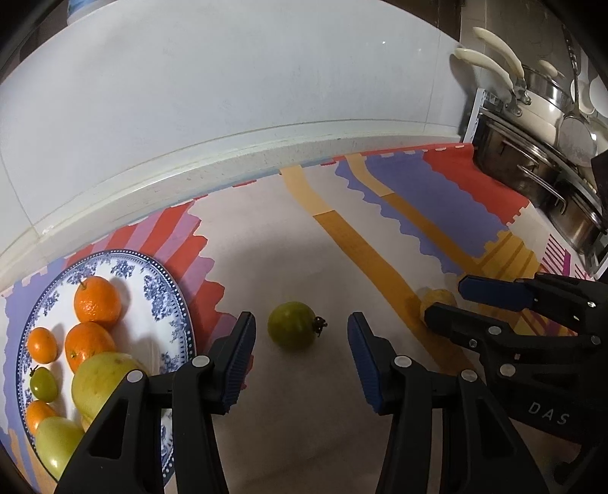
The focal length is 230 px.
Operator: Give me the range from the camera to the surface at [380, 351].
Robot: Somewhere near 0.081 m.
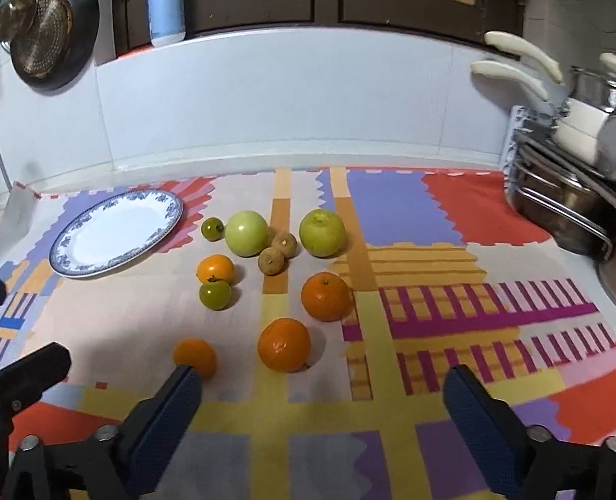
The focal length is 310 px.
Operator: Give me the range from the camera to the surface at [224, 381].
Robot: Somewhere near 0.220 m.
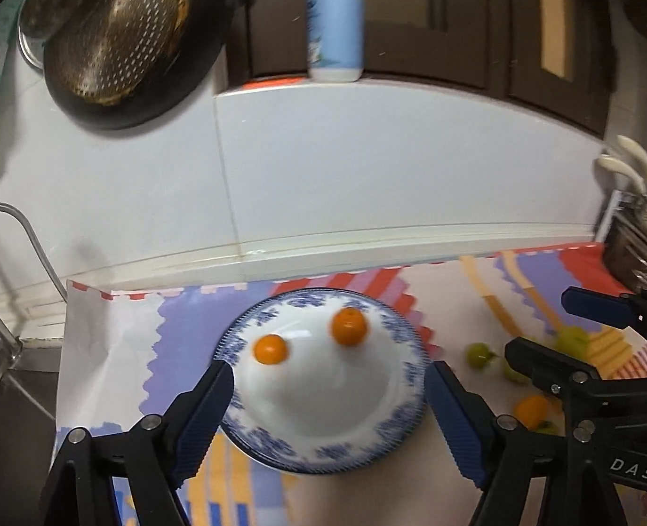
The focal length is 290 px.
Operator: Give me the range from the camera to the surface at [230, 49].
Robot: Somewhere near 0.273 m.
